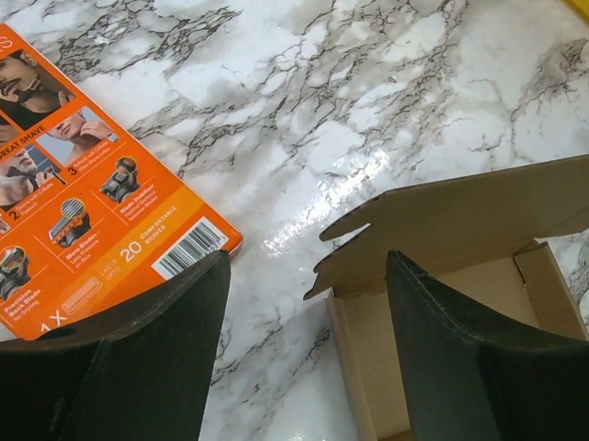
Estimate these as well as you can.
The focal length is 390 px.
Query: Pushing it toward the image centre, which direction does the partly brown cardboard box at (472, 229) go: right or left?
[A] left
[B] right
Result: A
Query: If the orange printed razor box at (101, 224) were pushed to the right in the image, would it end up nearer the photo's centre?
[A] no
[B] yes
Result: B
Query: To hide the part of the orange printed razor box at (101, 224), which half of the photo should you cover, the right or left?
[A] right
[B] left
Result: B
